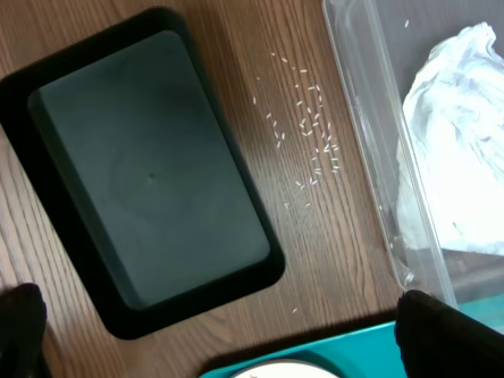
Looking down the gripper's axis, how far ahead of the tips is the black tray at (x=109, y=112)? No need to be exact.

About 11 in.

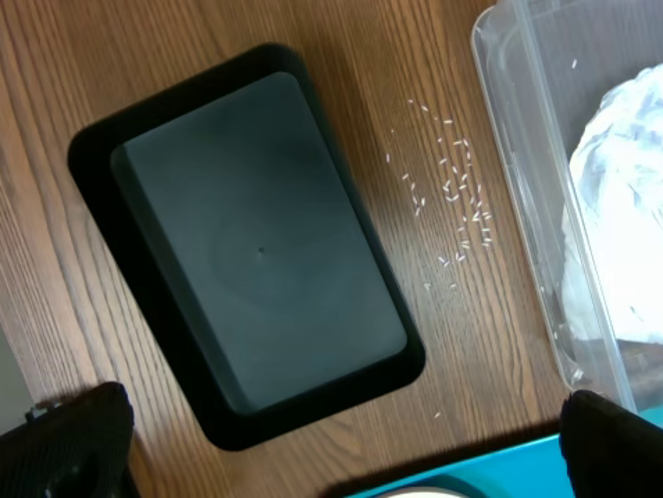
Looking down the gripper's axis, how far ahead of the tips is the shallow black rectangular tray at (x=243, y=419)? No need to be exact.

About 8 in.

